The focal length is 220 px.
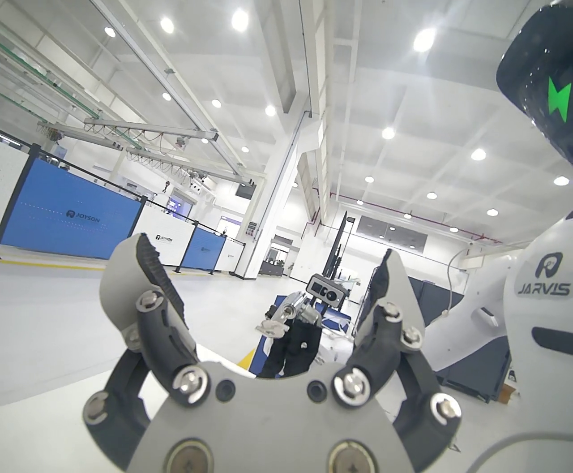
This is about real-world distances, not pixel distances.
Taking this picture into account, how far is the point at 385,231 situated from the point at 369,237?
577 millimetres

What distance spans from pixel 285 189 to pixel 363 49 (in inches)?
125.94

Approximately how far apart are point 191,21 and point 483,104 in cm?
549.0

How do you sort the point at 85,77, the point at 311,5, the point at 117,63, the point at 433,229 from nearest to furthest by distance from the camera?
the point at 311,5
the point at 85,77
the point at 117,63
the point at 433,229

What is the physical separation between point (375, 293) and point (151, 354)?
0.10 metres

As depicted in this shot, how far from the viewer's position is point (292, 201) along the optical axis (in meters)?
8.00

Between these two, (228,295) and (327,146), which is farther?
(327,146)

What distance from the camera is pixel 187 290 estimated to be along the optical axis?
10.860 ft

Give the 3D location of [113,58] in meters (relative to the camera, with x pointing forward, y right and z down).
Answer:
(5.131, -4.216, -4.765)

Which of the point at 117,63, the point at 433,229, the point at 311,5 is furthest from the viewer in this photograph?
the point at 433,229

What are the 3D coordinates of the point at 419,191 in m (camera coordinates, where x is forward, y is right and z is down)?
(6.163, 4.286, -1.442)

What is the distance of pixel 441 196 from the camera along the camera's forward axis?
19.565 ft

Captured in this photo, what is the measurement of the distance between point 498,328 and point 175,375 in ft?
1.95

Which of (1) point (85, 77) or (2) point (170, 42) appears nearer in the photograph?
(2) point (170, 42)

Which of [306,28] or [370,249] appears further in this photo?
[370,249]

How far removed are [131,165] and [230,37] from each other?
415.0 centimetres

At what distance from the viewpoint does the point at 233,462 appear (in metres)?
0.05

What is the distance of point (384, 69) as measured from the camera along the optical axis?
3.56 metres

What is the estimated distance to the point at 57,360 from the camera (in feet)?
3.73

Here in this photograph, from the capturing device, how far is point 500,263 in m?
0.41

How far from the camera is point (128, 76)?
5.51m

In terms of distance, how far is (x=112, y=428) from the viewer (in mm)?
66

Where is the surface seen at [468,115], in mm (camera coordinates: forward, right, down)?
(3632, 3551, -2270)
